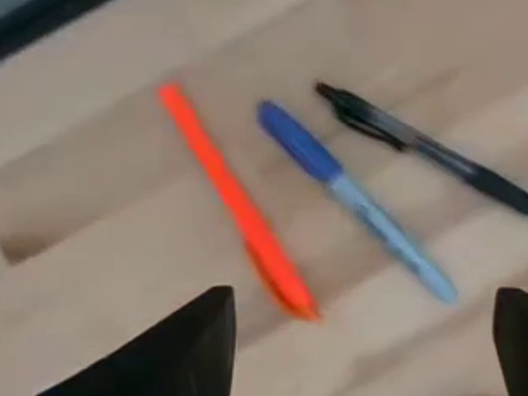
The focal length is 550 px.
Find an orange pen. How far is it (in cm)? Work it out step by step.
Position in the image: (274, 263)
Endpoints: (161, 87), (308, 319)
Apparent size = sqrt((308 - 161)^2 + (319 - 87)^2) = 275 px
Real size ≈ 13.9 cm
Distance from the camera = focal length * real size / apparent size = 550 * 13.9 / 275 = 27.8 cm
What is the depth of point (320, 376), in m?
0.289
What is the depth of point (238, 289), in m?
0.285
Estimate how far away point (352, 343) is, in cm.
28.9
